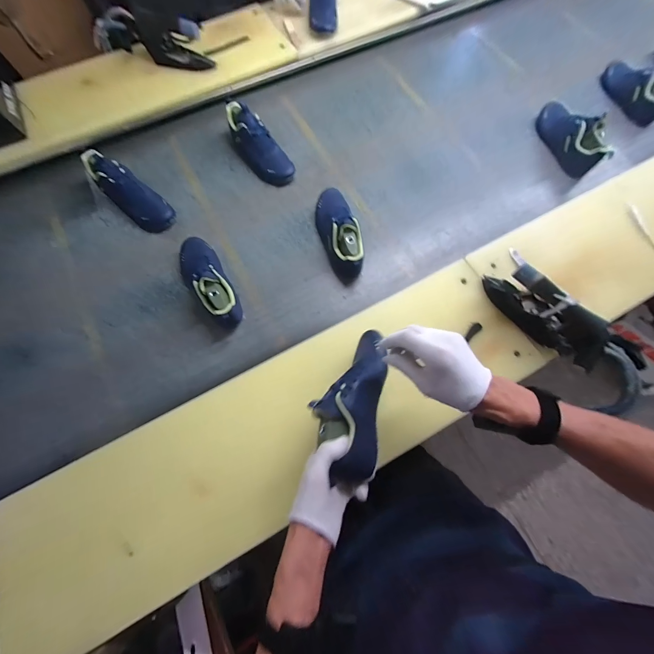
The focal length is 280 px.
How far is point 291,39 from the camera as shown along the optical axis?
0.862 m

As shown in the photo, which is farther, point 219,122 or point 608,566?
point 608,566

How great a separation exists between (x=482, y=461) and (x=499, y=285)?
0.920 m

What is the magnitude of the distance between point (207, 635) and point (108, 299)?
797 millimetres

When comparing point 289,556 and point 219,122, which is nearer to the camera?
point 289,556

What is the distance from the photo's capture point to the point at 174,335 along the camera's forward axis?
24.65 inches

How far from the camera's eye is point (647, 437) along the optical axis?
311mm

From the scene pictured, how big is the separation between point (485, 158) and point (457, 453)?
1.104 m

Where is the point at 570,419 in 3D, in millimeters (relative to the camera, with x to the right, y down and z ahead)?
(278, 106, 322)

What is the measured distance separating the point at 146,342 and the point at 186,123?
655mm

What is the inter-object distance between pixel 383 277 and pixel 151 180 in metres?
0.656

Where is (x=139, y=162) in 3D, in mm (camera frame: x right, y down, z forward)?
(-505, -443, 758)

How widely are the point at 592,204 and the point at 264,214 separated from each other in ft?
2.892

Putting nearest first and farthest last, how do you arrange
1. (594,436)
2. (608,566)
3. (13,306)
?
(594,436), (13,306), (608,566)

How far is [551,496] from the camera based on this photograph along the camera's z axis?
3.844 feet

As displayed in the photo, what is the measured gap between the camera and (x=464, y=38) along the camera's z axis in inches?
37.58

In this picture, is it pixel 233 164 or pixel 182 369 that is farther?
pixel 233 164

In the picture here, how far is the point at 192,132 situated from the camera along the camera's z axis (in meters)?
0.806

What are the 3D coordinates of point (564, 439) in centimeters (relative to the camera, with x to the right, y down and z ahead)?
(27.3, 12.9, 32.4)

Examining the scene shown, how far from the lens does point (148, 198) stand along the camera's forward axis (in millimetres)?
686

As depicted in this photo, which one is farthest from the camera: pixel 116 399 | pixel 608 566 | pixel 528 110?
pixel 608 566

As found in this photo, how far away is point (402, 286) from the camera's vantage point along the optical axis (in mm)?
661

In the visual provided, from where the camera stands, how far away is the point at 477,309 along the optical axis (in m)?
0.582
